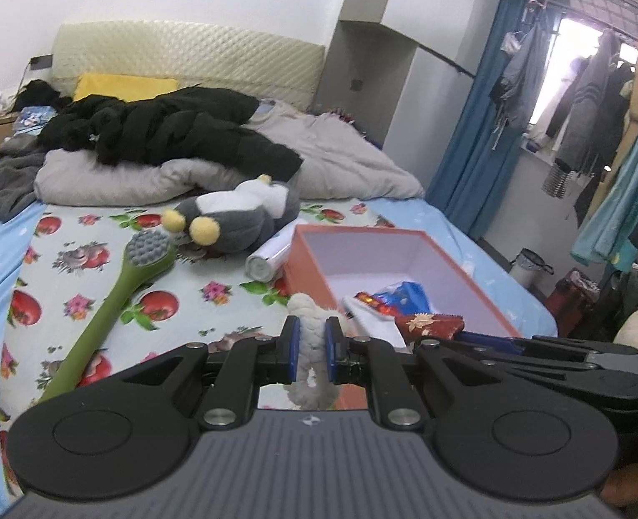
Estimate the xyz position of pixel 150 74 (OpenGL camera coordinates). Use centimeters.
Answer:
(-102.2, 111.8, -145.2)

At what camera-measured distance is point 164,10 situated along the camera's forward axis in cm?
127.2

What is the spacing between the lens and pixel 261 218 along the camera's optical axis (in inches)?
24.06

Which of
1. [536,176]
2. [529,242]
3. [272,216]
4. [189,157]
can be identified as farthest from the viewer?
[529,242]

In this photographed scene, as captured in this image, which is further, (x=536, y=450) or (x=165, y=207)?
(x=165, y=207)

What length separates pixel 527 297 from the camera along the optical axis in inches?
32.25

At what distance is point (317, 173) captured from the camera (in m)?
0.904

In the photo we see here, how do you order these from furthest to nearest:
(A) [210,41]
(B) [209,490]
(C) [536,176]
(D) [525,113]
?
(C) [536,176]
(A) [210,41]
(D) [525,113]
(B) [209,490]

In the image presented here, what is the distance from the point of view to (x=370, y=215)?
0.917 m

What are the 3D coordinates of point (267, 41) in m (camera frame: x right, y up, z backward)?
(-0.330, 1.414, -1.658)

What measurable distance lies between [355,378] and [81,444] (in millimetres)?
84

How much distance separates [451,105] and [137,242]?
2476 millimetres

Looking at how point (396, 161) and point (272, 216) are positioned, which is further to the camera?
point (396, 161)

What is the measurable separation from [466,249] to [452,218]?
165.6 cm

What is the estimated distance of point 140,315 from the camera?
43.7cm

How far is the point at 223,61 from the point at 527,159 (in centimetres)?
233.0

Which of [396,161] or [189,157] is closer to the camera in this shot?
[189,157]

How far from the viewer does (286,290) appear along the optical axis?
1.938 ft

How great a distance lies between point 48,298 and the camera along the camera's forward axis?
0.377 metres

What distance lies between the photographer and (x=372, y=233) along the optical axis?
627 mm

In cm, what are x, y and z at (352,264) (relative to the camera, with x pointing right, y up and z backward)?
(7.2, -1.1, -65.8)

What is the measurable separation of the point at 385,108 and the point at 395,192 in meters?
1.269

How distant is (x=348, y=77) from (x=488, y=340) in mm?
2393
